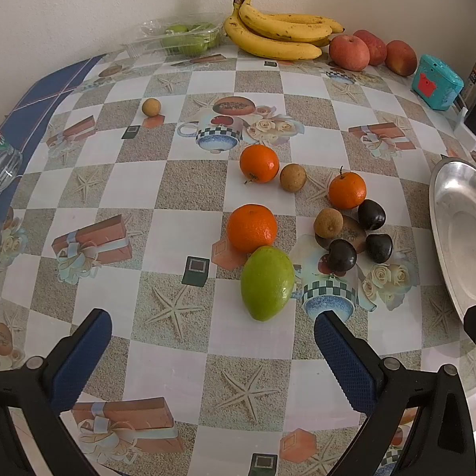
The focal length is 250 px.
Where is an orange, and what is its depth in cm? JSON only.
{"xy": [251, 227], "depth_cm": 17.6}
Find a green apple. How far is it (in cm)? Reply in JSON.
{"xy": [267, 281], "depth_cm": 15.8}
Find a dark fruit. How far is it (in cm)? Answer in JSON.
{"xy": [371, 214], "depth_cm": 17.7}
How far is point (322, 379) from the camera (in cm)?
15.3
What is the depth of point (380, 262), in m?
0.174
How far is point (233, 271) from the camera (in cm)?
19.5
